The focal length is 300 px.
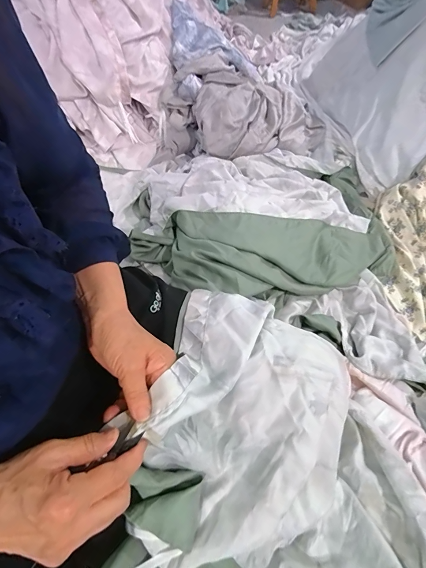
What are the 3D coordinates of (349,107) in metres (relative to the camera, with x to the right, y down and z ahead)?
(0.602, -0.777, 1.340)

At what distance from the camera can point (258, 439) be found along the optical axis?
1.210ft

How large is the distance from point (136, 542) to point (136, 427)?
0.177 metres

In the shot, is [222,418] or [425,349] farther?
[425,349]

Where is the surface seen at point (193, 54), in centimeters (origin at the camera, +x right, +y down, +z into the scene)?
(-7.3, -87.0, 115.0)

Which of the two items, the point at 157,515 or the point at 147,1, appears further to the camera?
the point at 147,1

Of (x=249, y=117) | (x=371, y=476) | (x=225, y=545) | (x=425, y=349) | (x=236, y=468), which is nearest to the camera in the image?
(x=225, y=545)

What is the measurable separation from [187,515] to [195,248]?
562mm

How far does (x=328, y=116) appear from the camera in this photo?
1427 millimetres

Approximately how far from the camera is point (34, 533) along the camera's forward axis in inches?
8.74

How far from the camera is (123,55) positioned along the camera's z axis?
1091mm

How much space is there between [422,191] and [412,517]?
36.48 inches

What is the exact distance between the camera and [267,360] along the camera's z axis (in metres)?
0.381

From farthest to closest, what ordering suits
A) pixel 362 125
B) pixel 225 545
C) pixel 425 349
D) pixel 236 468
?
pixel 362 125
pixel 425 349
pixel 236 468
pixel 225 545

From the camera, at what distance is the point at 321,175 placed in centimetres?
113.3

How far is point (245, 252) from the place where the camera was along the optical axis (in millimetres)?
791

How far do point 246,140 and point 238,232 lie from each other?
0.455 m

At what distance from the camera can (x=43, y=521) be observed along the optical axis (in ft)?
0.725

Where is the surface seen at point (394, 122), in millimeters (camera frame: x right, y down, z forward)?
(685, -609, 1144)

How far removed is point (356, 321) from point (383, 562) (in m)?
0.528

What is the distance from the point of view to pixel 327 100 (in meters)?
1.476

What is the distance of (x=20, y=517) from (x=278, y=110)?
1361 mm

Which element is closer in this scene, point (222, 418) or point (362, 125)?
point (222, 418)
